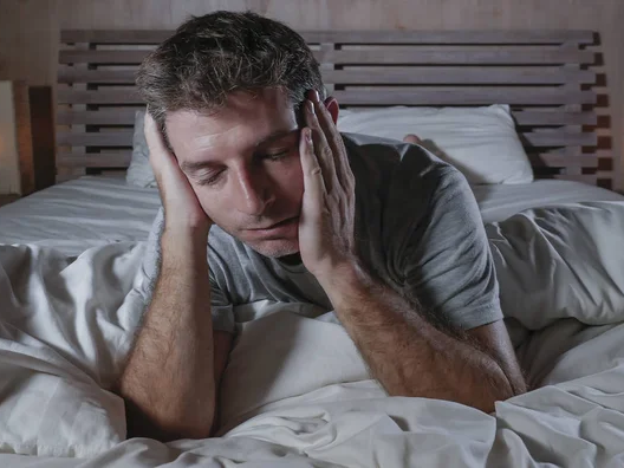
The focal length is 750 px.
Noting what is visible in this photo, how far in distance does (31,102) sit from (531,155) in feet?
7.68

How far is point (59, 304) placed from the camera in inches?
47.3

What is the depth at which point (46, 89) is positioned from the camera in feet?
11.6

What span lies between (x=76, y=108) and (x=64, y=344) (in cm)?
251

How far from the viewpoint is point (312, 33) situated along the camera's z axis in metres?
3.31

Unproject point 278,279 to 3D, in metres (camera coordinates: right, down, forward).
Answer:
(-0.06, 0.08, 1.27)

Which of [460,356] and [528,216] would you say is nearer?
[460,356]

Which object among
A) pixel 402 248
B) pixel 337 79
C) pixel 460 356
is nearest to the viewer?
pixel 460 356

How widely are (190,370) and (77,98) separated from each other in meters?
2.60

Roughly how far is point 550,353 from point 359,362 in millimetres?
387

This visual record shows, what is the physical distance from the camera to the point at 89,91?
336 centimetres

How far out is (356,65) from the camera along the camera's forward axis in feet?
11.2

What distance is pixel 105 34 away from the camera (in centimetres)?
336

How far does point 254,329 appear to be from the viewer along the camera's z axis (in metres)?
1.18

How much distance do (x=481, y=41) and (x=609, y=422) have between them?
2.74 m

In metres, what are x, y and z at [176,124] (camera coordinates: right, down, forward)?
(-0.20, -0.16, 1.10)

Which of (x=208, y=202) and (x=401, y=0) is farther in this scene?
(x=401, y=0)

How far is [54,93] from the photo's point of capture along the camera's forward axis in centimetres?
356

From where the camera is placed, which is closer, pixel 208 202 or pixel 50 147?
pixel 208 202

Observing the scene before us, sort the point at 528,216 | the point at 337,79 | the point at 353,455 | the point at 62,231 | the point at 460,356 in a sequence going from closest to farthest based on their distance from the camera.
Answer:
1. the point at 353,455
2. the point at 460,356
3. the point at 528,216
4. the point at 62,231
5. the point at 337,79

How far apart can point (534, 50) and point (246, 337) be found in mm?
2624

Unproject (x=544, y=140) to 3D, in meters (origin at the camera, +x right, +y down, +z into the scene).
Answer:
(1.04, -0.42, 3.33)

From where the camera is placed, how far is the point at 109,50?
11.0 feet
